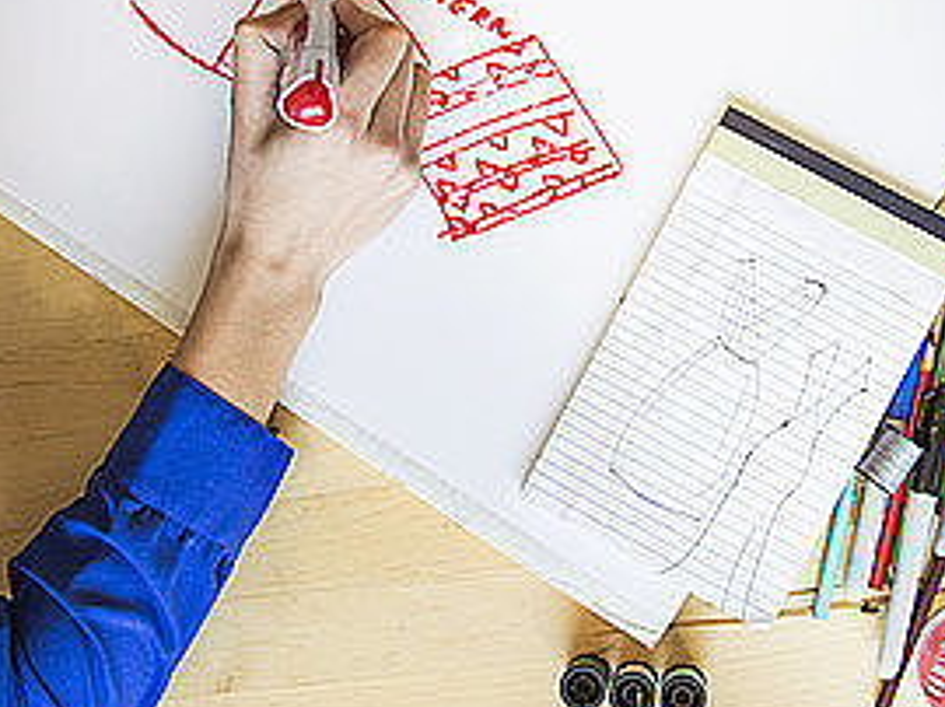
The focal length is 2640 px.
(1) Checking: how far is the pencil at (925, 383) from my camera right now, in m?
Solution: 1.21 metres or so.
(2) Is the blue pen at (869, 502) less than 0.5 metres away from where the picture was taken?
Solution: No.
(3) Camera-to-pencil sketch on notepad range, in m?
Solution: Estimated at 1.19 metres.
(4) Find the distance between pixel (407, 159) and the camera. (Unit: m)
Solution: Somewhere near 1.19 metres.
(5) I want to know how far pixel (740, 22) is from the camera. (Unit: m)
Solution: Looks like 1.19 metres.
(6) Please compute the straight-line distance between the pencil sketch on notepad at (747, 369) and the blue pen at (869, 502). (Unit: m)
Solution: The distance is about 0.09 metres.
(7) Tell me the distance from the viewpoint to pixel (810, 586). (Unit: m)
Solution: I'd estimate 1.24 metres.
